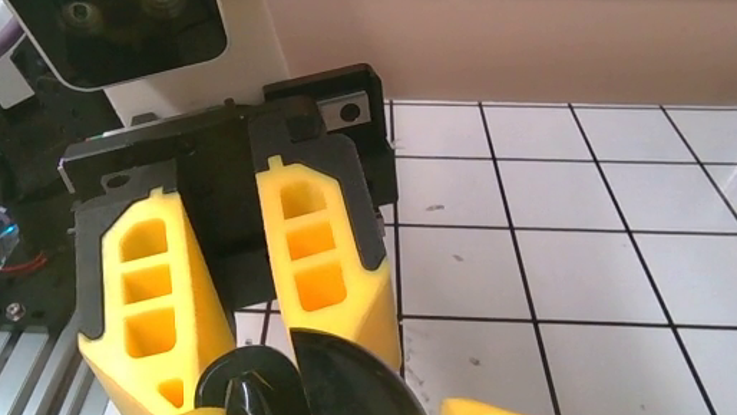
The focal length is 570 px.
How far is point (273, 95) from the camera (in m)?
0.167
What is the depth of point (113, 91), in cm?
16.1
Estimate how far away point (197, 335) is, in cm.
11.8
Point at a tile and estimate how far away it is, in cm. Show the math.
Position in the image: (587, 276)
Endpoints: (528, 277), (645, 277)
Apparent size = 645 − 528 = 117 px
True size ≈ 9.4 cm
Depth = focal length × true size / apparent size = 570 × 9.4 / 117 = 45.8 cm
